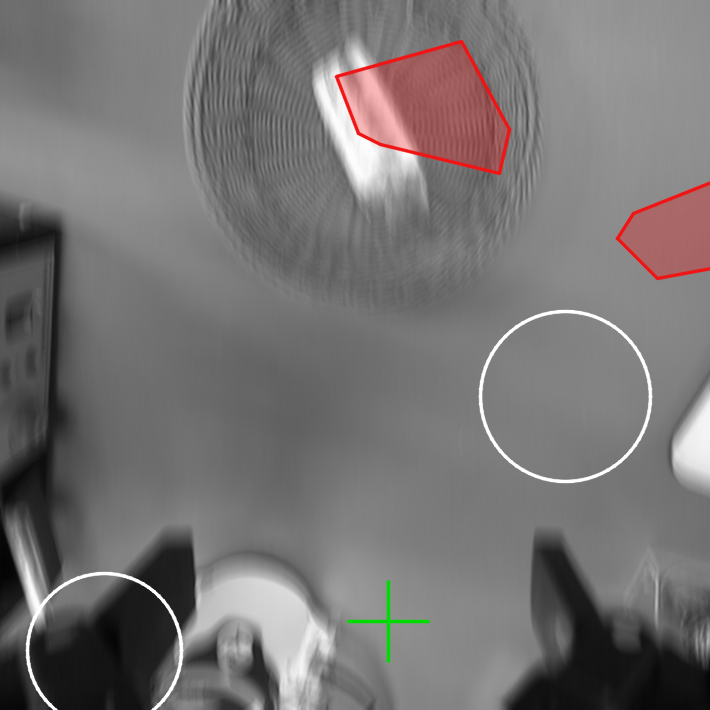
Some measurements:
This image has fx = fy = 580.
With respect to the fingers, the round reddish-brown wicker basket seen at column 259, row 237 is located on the left.
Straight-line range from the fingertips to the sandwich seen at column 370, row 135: 0.327 m.
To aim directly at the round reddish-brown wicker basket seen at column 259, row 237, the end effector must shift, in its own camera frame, up.
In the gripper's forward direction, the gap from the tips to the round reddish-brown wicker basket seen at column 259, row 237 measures 0.371 m.
